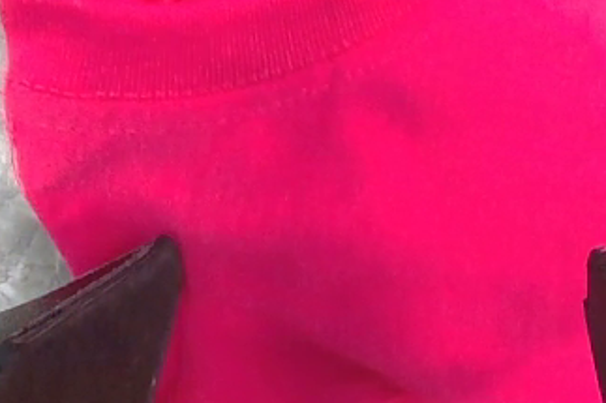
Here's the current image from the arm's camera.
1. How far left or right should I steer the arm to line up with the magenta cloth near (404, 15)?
0.5 centimetres to the right
